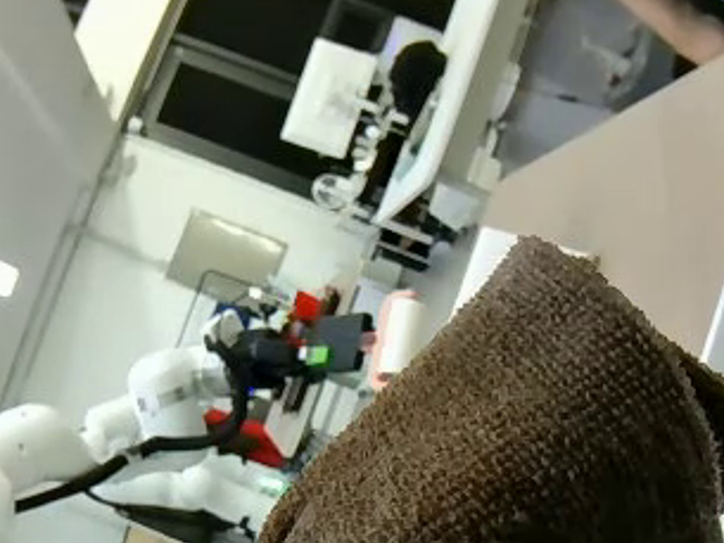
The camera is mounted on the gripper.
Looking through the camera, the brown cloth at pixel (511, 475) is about 0.10 m away.
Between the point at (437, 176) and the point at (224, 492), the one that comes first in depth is the point at (437, 176).
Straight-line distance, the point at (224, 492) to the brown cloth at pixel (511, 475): 2.38 m.
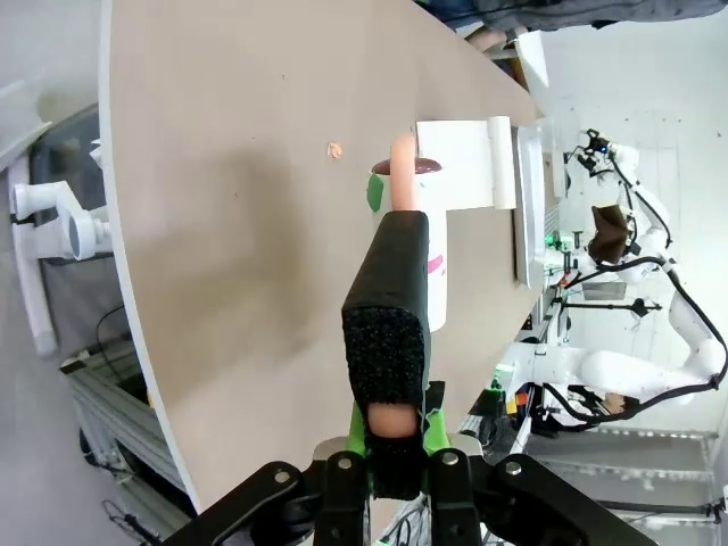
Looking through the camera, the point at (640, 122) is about 2.92 m away.
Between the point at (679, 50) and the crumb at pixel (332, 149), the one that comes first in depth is the crumb at pixel (332, 149).
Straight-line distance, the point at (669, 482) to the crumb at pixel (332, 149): 4.16 m.
